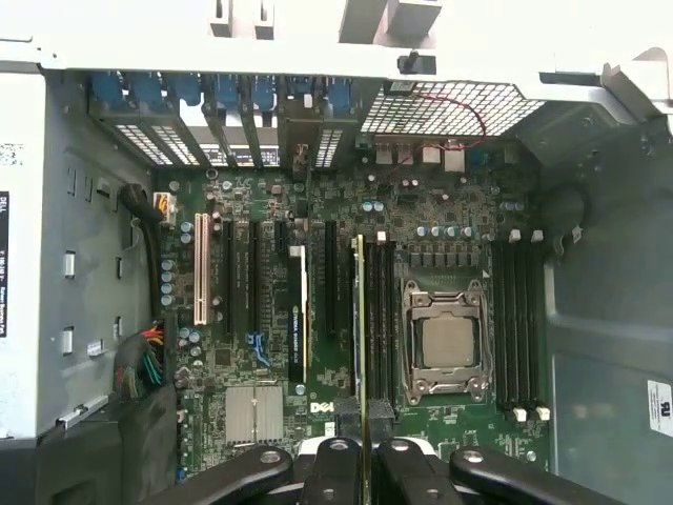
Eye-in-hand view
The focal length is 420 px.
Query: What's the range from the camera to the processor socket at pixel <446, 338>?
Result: Somewhere near 13.5 inches.
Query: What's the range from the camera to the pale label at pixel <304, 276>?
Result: Somewhere near 10.6 inches.
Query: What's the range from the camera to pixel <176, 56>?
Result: Somewhere near 7.5 inches.
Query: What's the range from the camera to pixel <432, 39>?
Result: Somewhere near 15.1 inches.
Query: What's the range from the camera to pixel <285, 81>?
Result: Somewhere near 8.8 inches.
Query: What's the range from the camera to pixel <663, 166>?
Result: Somewhere near 9.5 inches.
